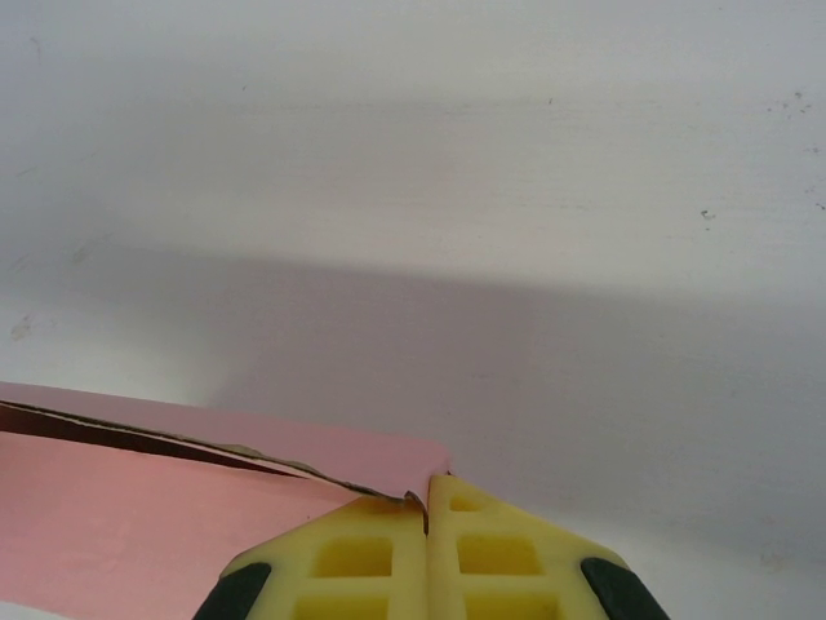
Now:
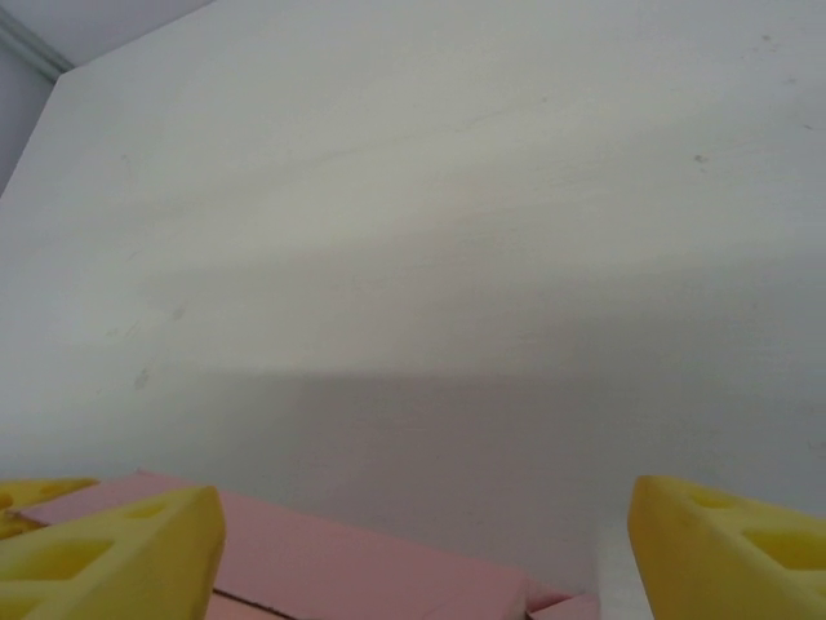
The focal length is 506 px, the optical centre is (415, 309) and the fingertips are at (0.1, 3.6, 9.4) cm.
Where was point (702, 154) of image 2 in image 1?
[710, 209]
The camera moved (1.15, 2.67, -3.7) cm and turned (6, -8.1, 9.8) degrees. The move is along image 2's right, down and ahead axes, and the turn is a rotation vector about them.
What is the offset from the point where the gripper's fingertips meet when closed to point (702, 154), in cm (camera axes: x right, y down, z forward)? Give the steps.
In image 1: (710, 209)
Lens distortion: small
Without the rotation = (710, 209) rotated by (-6, 8.1, -9.8) degrees = (788, 198)
Parallax in x = 788 - 702 = 86 px
Pixels from centre = 788 - 415 = 373 px
Depth = (focal length * move right - pixels from centre * move ahead) / parallax = (506 * 1.15 - 373 * (-3.7)) / 86 = (581.9 - (-1380.1)) / 86 = 1962 / 86 = 22.8 cm
Right of the camera: about 13.1 cm
Down from the camera: about -7.1 cm
From the fingertips = (right, down, depth) - fingertips = (13.1, -7.1, 22.8) - (0.1, 3.6, 9.4) = (13.0, -10.7, 13.4) cm
Is that point where the fingertips would close? no
